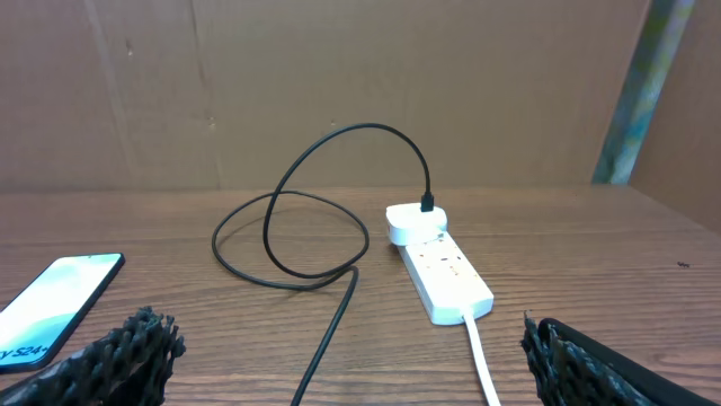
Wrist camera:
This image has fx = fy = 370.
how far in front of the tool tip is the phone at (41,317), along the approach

about 187 millimetres

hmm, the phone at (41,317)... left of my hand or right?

left

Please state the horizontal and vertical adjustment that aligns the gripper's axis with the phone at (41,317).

295 millimetres to the left, 166 millimetres down

